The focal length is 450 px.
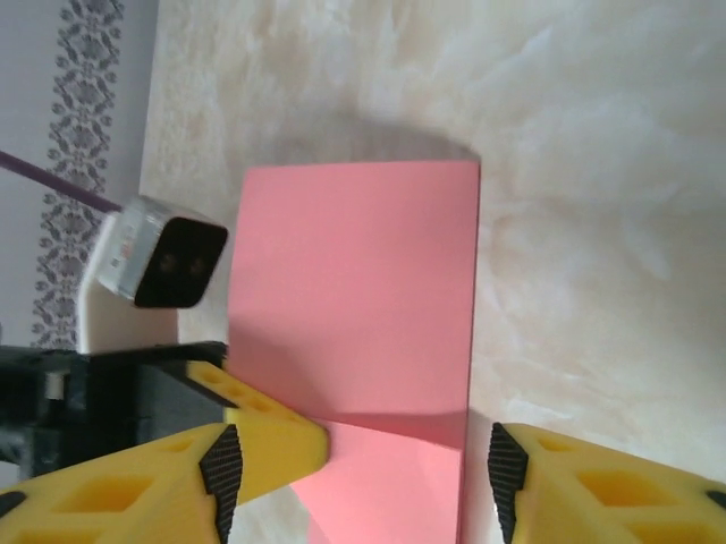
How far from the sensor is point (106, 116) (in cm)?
61.1

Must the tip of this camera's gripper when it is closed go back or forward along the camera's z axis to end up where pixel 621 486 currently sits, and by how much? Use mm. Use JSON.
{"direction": "back", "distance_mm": 22}

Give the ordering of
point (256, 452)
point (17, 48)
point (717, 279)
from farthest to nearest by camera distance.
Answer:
1. point (17, 48)
2. point (256, 452)
3. point (717, 279)

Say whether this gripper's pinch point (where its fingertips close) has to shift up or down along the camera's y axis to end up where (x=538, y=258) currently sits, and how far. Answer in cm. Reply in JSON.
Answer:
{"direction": "up", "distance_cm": 4.1}

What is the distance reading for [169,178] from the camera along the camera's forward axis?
49.3 centimetres

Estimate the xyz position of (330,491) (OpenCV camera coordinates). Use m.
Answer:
(-0.013, 0.083, 0.172)

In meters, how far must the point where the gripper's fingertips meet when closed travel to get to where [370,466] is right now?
0.083

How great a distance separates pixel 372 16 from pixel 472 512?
23.0cm

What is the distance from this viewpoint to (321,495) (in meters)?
0.174

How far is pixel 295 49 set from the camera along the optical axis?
0.286 meters

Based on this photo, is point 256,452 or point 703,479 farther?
point 256,452

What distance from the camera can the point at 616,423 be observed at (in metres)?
0.126

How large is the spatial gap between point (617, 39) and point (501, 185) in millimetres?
54

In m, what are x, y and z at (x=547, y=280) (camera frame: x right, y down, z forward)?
(0.060, 0.001, 0.145)

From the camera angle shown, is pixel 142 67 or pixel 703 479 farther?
pixel 142 67

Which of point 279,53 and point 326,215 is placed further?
point 279,53

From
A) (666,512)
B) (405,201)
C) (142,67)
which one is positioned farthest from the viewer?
(142,67)

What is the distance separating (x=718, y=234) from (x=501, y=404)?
0.267ft

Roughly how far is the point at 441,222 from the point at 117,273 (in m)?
0.131

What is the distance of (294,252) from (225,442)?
105mm

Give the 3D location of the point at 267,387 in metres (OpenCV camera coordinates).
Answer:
(-0.038, 0.044, 0.178)

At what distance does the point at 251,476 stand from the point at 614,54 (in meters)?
0.177

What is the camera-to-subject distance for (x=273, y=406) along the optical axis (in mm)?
168

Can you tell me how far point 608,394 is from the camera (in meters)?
0.128

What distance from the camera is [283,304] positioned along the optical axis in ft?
0.597

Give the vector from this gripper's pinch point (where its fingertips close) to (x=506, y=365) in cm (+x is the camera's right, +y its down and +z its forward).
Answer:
(4.9, -0.5, 6.1)

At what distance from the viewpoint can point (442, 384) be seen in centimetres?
16.8
